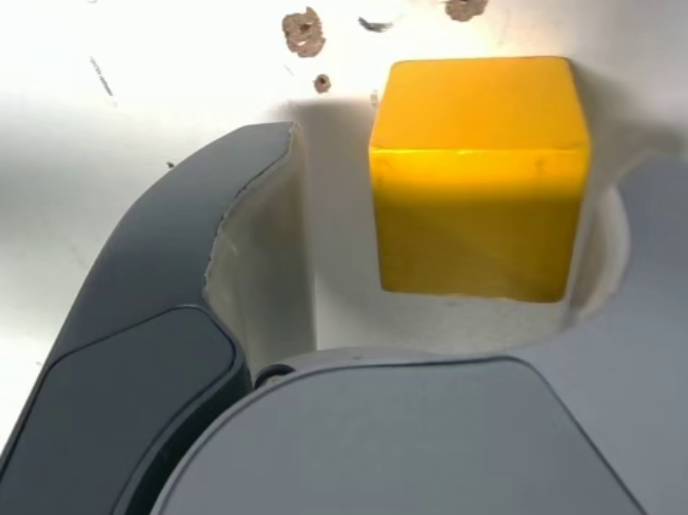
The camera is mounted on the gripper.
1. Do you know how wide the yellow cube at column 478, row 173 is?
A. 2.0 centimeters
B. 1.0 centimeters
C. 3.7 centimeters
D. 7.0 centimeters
C. 3.7 centimeters
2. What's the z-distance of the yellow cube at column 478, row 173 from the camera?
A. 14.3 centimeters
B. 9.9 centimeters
B. 9.9 centimeters
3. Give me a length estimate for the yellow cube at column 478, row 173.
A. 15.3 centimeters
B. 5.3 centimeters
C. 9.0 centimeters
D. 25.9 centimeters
B. 5.3 centimeters
